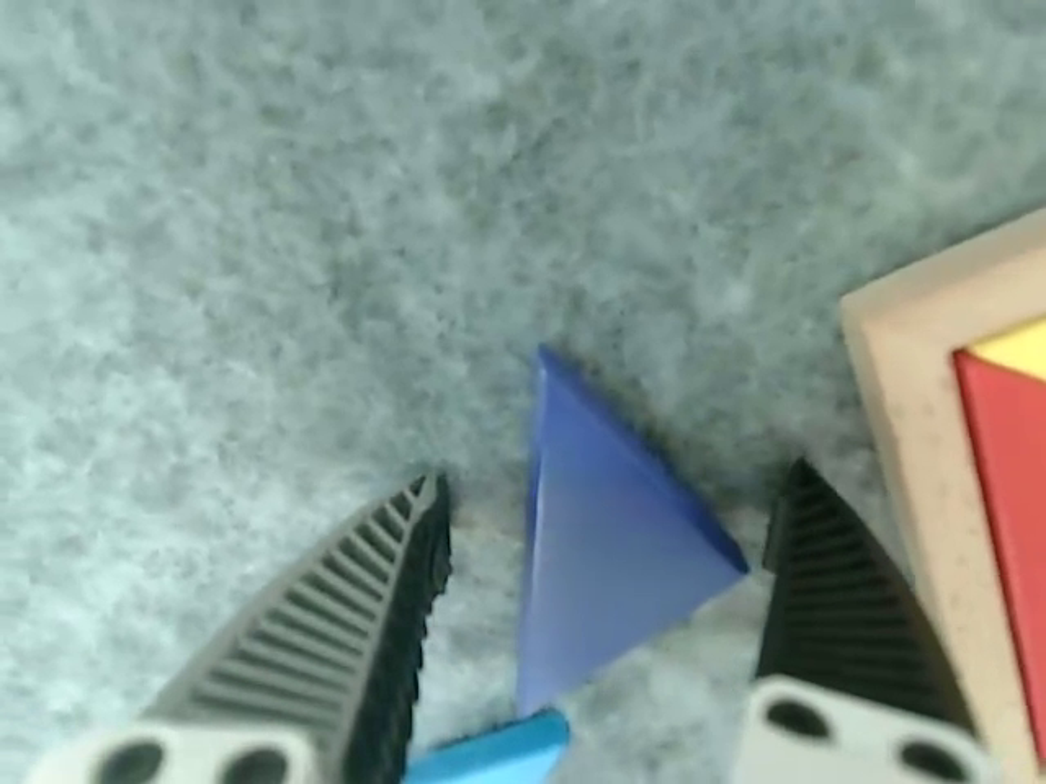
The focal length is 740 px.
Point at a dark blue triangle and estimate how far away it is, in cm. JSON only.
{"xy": [630, 551], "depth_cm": 11.1}
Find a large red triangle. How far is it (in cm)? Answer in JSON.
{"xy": [1004, 400], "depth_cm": 10.0}
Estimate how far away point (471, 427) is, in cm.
10.9
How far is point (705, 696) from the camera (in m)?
0.140
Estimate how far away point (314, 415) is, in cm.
10.8
